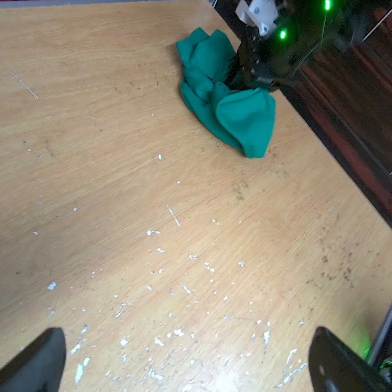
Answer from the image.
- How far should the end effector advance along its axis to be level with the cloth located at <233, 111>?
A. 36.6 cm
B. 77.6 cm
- A. 36.6 cm
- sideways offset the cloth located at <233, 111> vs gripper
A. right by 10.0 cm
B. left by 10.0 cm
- A. right by 10.0 cm
